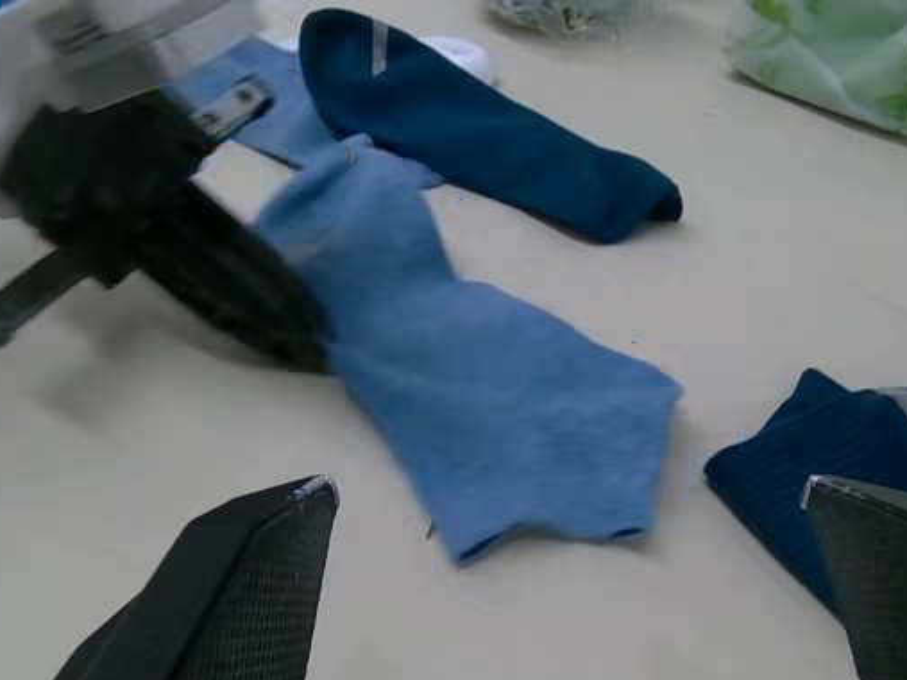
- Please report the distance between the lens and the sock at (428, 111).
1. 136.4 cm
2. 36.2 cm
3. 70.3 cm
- 2
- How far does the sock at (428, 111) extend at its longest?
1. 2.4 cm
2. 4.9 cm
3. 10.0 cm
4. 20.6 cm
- 4
